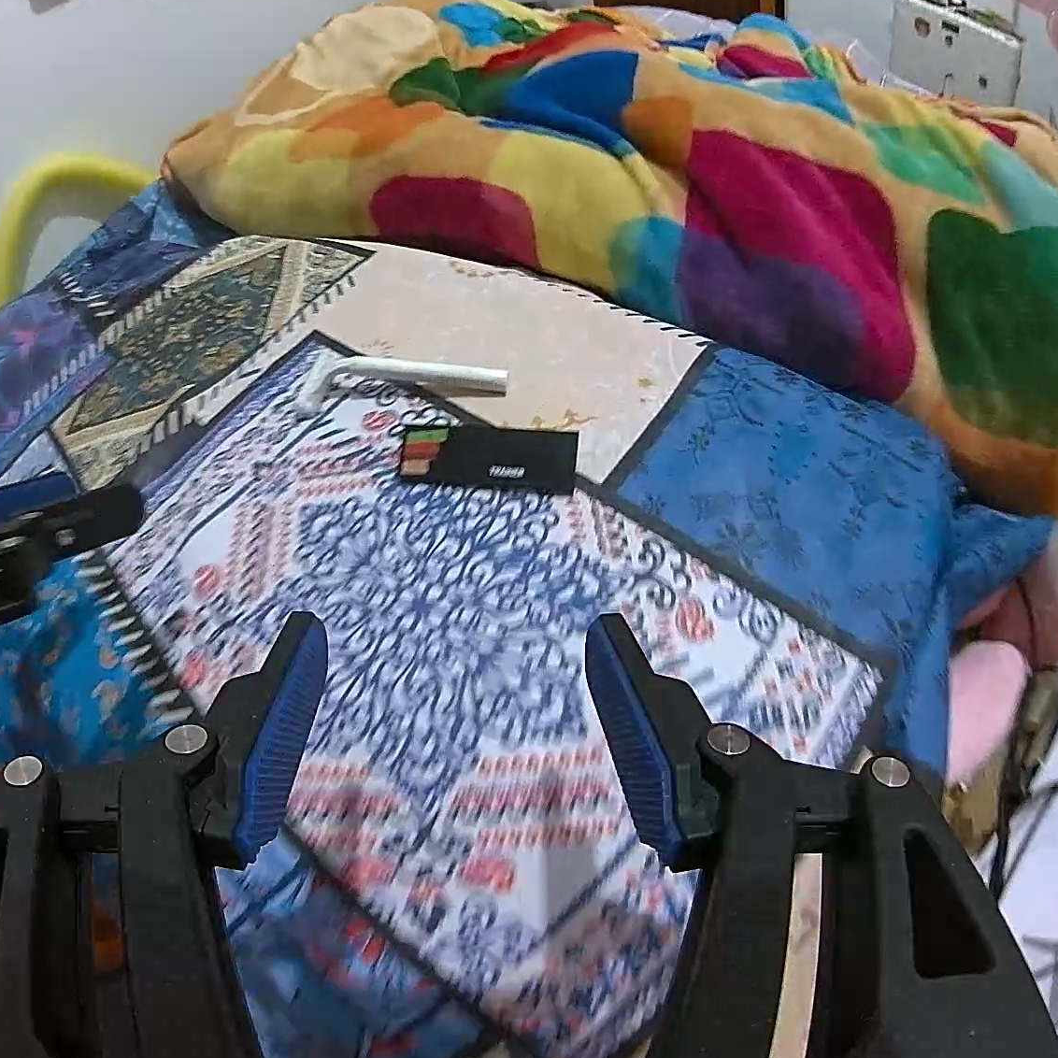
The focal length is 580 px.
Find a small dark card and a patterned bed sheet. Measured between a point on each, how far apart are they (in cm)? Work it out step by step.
Small dark card: pixel (464, 455), depth: about 23.6 cm
Patterned bed sheet: pixel (459, 907), depth: about 14.4 cm
Difference across the image: about 14.3 cm
Depth difference = 23.6 - 14.4 = 9.2 cm
Straight-line distance = sqrt(difference across the image^2 + depth difference^2) = sqrt(14.3^2 + 9.2^2) = 17.0 cm
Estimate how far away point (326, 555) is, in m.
0.23
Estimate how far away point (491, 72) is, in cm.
48.1
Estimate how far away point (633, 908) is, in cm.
13.3
